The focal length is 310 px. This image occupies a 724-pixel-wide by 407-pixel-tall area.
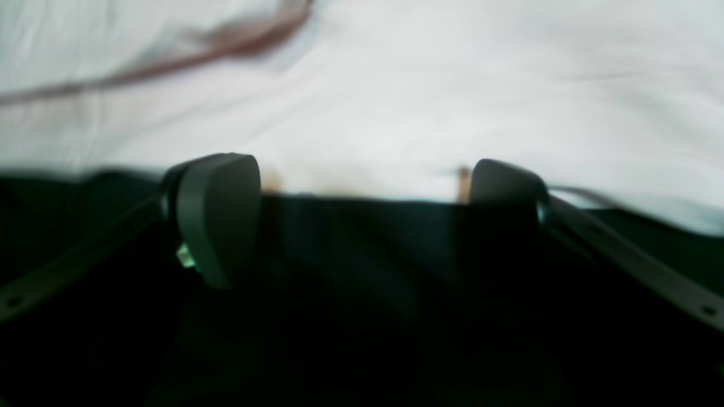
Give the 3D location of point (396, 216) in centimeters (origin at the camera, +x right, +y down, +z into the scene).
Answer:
(1.7, 0.7, 16.3)

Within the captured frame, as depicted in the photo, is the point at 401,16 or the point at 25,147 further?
the point at 25,147

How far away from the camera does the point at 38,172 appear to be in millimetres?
219

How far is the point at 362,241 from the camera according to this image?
0.17 meters

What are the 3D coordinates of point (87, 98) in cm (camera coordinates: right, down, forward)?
(-18.6, -7.1, 20.7)

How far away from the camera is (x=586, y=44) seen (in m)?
0.14

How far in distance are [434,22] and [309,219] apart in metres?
0.12

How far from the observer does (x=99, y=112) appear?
0.20 metres

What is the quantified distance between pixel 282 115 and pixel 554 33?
14.2cm

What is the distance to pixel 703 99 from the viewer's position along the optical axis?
13.2 centimetres

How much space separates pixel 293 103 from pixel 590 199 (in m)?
0.16

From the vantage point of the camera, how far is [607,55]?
14.0cm

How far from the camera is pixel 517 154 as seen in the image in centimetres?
14.9

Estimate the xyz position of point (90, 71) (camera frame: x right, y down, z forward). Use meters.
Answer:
(-0.184, -0.089, 0.206)

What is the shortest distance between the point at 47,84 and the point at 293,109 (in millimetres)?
190

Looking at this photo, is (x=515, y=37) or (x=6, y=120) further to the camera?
(x=6, y=120)

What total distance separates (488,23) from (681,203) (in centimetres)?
11.9

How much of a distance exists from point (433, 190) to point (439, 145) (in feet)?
0.07

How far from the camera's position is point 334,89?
0.551 feet

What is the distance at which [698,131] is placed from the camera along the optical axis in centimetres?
13.3

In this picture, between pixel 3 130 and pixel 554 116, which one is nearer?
pixel 554 116
